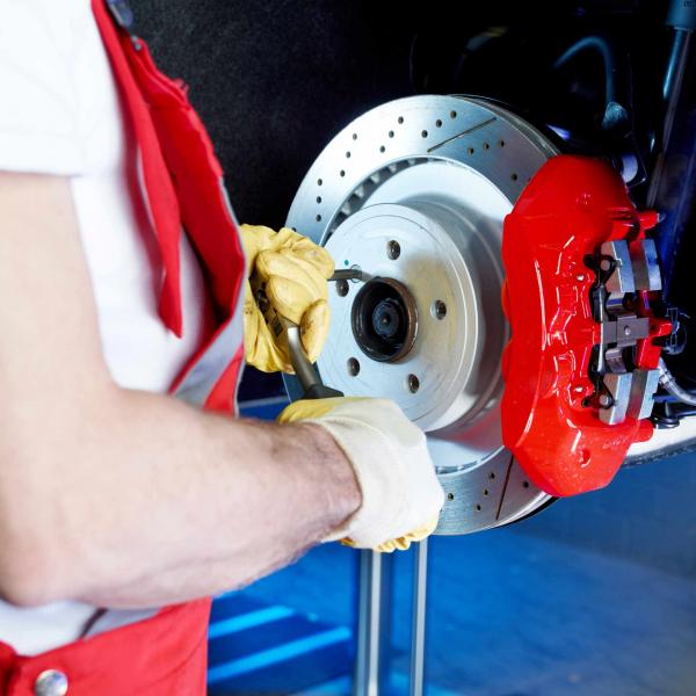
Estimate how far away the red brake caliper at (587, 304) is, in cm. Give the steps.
Endpoints: (589, 157), (585, 492)
Actual size: about 23.9 cm
Apparent size = sqrt((589 - 585)^2 + (492 - 157)^2) = 335 px
Focal length: about 1690 px
Depth = focal length * actual size / apparent size = 1690 * 23.9 / 335 = 120.6 cm
